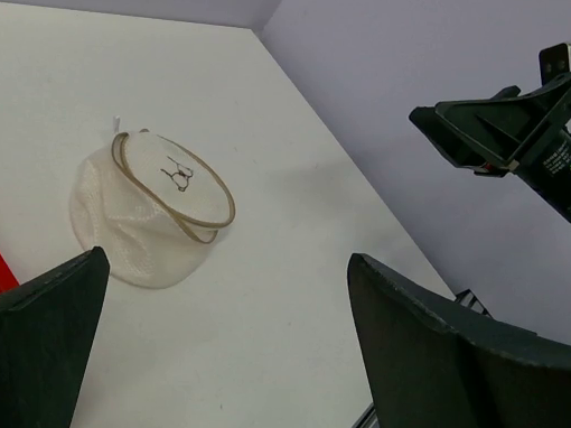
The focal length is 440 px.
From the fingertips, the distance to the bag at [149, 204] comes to 33 cm.
